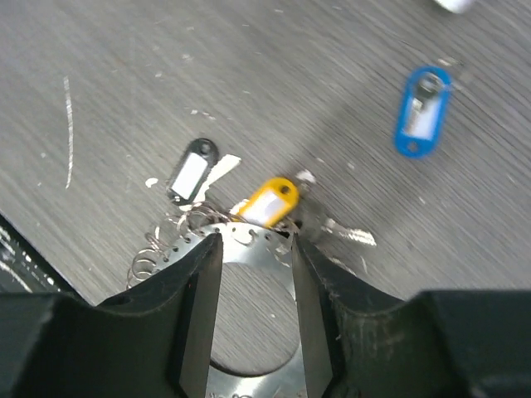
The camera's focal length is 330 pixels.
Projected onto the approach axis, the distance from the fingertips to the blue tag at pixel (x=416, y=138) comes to 60mm.
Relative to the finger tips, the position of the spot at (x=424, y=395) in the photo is lower.
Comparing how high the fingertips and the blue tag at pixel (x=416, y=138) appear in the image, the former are lower.
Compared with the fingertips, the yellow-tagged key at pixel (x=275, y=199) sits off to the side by 11mm right.
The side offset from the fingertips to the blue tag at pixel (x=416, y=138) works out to 88mm right.
